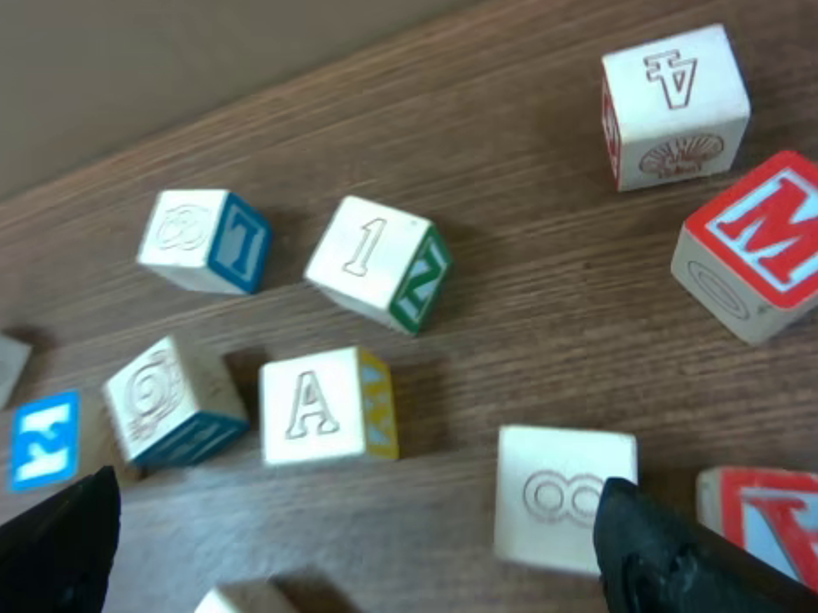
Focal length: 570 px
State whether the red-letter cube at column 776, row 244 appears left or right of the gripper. Right.
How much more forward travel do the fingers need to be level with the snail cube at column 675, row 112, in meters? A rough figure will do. Approx. 0.08 meters.
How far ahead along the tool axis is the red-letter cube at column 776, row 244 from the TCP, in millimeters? Approx. 51 millimeters.
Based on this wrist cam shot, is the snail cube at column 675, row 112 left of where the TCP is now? No.
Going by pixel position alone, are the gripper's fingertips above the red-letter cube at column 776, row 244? No.
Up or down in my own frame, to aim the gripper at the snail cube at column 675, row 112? Up.
